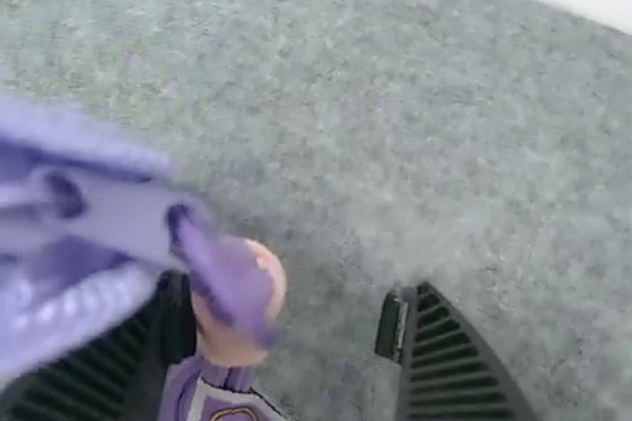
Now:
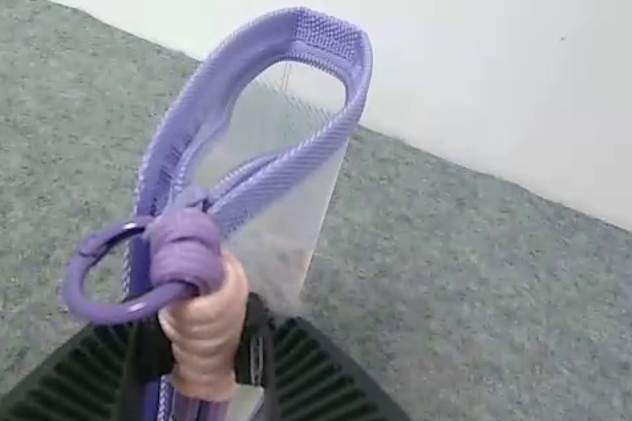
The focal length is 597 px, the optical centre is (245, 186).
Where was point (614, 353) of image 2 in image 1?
out of view
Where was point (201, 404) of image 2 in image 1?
moved
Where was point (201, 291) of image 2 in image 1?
moved
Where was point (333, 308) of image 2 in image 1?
[611, 415]
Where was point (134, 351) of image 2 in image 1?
on the gripper
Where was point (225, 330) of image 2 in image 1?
moved
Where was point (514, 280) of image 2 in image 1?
out of view
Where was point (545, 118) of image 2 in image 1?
out of view
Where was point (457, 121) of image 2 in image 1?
out of view
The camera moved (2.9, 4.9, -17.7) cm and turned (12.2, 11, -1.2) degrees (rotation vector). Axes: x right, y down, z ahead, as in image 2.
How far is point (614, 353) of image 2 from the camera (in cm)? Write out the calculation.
Match in image 1: out of view, so can't triangulate
Depth by eye: about 40.7 cm
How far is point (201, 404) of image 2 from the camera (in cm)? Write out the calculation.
Match in image 1: it moved, so can't triangulate
Depth by eye: about 12.2 cm
